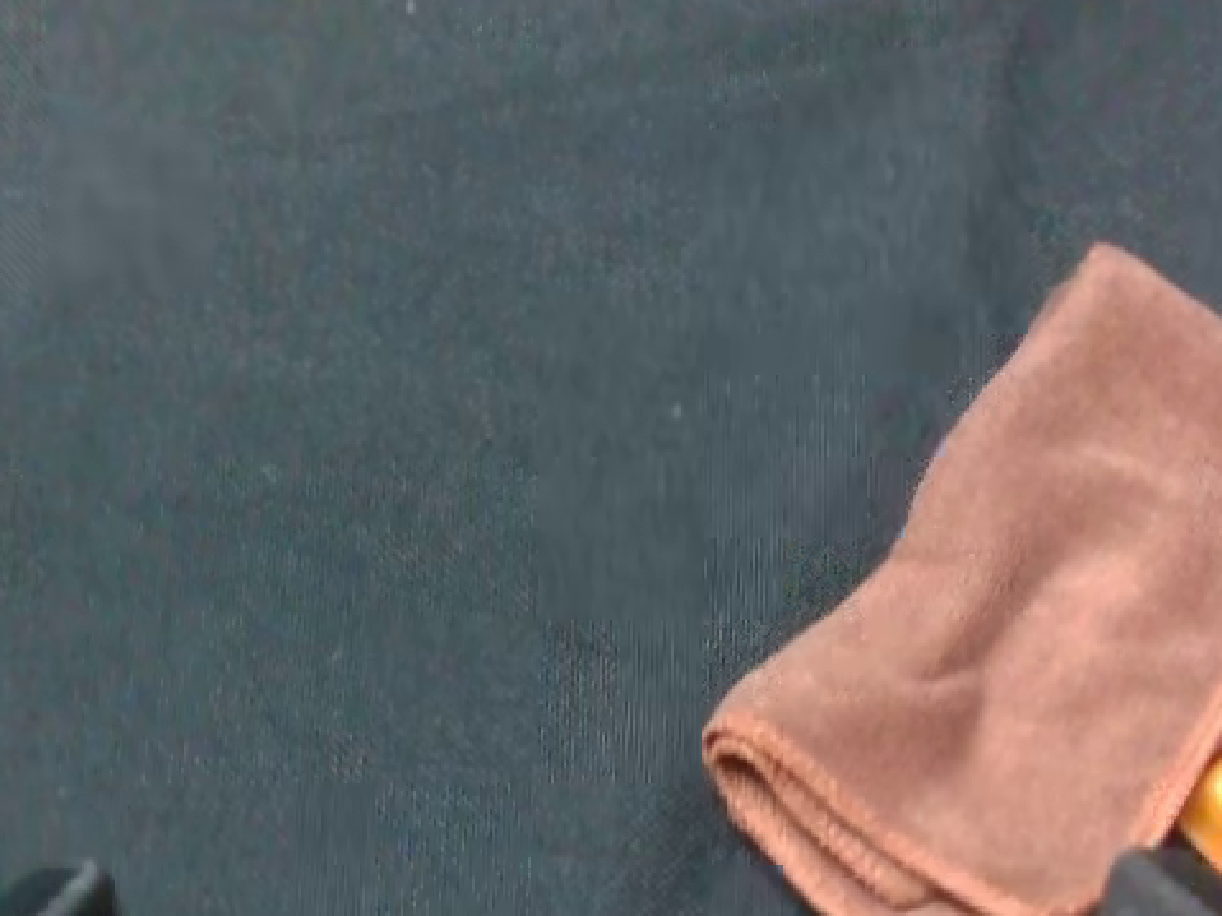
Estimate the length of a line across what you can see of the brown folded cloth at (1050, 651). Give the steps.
Actual span ≈ 7.9 cm
Edge pixels: (899, 538), (1203, 766)
Apparent span = √((1203 - 899)² + (766 - 538)²) = 380 px
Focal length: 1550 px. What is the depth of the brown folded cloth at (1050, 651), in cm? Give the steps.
Distance = focal length × actual span / apparent span = 1550 × 7.9 / 380 = 32.2 cm
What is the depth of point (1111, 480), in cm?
34.0
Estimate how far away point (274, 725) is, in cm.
35.9
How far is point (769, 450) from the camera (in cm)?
37.9
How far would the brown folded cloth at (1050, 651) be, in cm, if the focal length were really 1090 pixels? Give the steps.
Distance = focal length × actual span / apparent span = 1090 × 7.9 / 380 = 22.7 cm
